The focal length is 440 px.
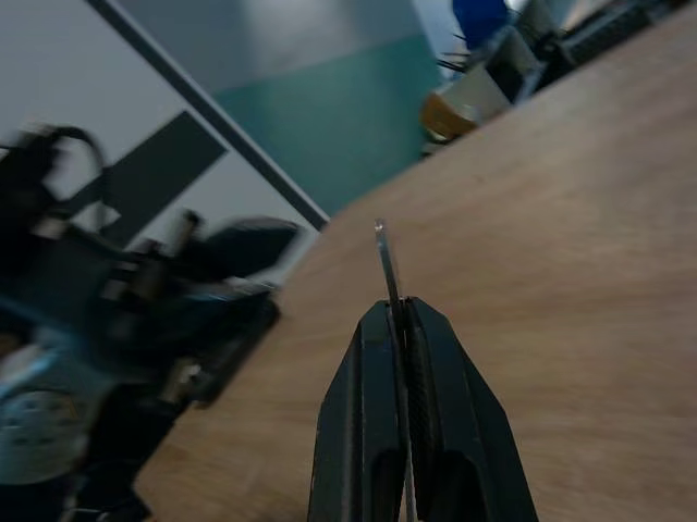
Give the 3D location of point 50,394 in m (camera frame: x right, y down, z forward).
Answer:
(-0.157, 0.071, 0.233)

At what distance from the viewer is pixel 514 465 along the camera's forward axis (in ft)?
0.215

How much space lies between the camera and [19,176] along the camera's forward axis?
0.184 m

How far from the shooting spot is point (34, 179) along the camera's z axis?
19.0 centimetres

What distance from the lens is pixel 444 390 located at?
73mm

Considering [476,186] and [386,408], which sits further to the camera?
[476,186]

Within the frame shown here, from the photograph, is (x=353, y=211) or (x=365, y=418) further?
(x=353, y=211)

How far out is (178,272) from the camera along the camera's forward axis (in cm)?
20.1

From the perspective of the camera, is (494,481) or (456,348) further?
(456,348)

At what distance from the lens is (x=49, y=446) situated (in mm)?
238

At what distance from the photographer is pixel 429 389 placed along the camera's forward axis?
2.91 inches

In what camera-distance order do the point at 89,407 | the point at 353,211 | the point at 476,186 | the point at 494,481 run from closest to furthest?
the point at 494,481 < the point at 89,407 < the point at 476,186 < the point at 353,211

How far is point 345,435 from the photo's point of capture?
67mm

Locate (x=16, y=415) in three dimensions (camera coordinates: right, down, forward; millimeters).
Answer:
(-171, 80, 229)

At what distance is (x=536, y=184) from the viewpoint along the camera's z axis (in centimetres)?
38.5

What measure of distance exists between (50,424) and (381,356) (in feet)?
0.778

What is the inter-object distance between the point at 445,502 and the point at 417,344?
0.027 metres

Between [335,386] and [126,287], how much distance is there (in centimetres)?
14.5

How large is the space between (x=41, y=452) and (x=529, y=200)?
381 millimetres

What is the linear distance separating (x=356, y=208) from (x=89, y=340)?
0.632 meters

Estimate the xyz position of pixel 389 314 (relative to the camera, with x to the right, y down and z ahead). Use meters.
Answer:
(0.009, 0.012, 0.096)

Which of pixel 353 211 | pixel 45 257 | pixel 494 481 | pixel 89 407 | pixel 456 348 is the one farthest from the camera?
pixel 353 211
